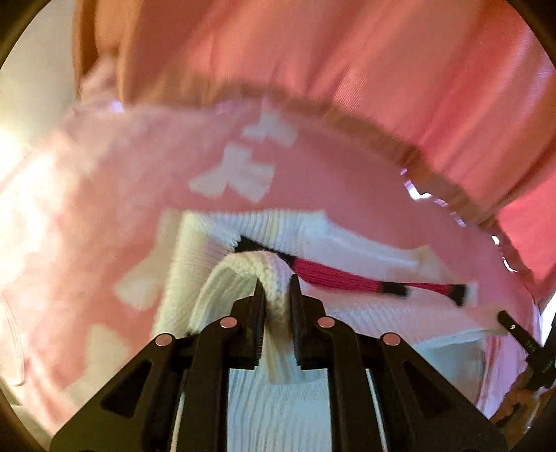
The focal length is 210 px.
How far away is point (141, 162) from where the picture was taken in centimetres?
23.5

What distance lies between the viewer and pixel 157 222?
0.204 metres

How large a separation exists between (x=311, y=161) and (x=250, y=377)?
0.310 m

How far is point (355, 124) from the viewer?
36.6 centimetres

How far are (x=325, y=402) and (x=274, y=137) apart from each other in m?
0.377

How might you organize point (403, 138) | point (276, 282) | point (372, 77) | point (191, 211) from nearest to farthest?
1. point (276, 282)
2. point (191, 211)
3. point (372, 77)
4. point (403, 138)

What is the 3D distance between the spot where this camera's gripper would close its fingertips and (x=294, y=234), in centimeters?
10.1

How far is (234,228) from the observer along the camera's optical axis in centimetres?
19.2

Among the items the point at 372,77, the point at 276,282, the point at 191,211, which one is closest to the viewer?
the point at 276,282

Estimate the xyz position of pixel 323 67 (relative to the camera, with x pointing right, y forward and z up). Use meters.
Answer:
(0.072, 0.267, 0.255)

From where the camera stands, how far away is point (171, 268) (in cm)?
18.5

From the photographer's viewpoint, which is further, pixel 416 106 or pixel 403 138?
pixel 403 138

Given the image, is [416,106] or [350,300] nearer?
[350,300]

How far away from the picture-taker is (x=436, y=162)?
0.334 metres

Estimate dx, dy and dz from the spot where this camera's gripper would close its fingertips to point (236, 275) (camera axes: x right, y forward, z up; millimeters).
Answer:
(-26, 3, 4)

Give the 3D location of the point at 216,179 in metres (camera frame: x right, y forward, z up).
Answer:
(-0.078, 0.259, 0.061)

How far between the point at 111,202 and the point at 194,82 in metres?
0.236

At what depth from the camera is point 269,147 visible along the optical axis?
12.72 inches

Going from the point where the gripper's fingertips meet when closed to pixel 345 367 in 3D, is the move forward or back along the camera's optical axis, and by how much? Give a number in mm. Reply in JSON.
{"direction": "back", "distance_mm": 75}

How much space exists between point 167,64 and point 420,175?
0.532 m

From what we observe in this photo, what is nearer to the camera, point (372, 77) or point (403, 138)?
point (372, 77)

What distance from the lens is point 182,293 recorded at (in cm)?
14.9

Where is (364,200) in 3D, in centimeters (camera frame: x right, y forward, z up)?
(14.0, 32.5, 4.3)

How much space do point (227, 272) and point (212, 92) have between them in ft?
1.050

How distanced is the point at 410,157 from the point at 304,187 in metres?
0.302

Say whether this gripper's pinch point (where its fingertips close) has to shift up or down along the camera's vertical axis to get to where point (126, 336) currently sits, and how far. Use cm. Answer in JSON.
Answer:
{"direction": "down", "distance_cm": 6.2}

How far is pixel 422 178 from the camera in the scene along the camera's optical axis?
37.8 centimetres
